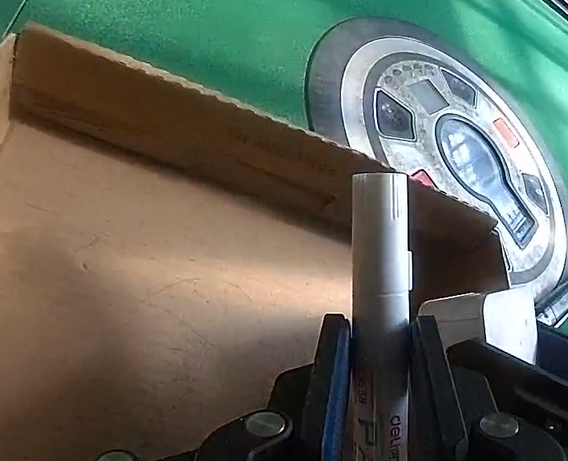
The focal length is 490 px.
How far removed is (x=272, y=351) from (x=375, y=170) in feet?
0.25

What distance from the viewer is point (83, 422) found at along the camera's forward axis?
125 millimetres

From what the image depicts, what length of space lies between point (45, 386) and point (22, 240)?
1.76 inches

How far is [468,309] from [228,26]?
179 mm

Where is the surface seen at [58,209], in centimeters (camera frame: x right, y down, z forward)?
(-7.4, -0.6, 15.0)

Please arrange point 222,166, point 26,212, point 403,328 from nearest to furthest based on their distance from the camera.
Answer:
point 403,328, point 26,212, point 222,166

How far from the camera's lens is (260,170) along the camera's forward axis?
0.18m

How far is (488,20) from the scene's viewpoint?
426 mm

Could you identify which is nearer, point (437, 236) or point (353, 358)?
point (353, 358)

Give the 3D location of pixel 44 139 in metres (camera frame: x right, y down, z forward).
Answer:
(-0.086, -0.030, 0.157)

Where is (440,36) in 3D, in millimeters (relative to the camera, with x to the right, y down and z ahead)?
(117, -151, 347)

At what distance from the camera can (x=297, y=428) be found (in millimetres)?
84

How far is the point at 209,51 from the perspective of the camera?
0.22 meters

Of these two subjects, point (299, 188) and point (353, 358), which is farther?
point (299, 188)

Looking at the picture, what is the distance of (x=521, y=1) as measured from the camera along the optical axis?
1.723 ft

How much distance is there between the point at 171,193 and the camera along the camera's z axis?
174mm

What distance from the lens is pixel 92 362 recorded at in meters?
0.14

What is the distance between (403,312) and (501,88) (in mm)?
315

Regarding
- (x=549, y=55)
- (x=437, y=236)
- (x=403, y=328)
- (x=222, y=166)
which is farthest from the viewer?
(x=549, y=55)

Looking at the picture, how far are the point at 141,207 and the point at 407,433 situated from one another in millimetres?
111

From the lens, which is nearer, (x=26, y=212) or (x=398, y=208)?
(x=398, y=208)

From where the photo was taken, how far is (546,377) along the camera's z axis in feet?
0.37

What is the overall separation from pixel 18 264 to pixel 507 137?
12.52 inches
